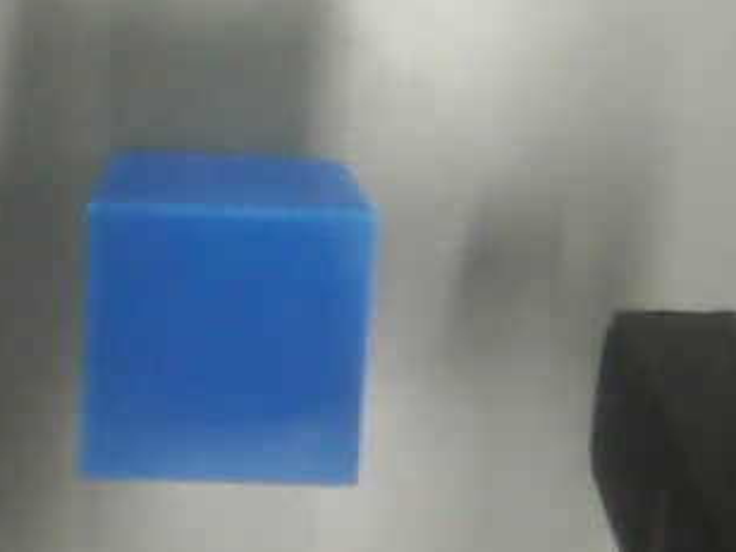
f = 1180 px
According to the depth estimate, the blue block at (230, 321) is 0.14 metres from the camera.
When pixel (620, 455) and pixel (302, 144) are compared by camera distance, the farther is pixel (302, 144).
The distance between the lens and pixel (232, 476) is 0.14 metres.
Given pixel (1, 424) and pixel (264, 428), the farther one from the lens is pixel (1, 424).
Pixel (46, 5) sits 0.16 metres from the camera.
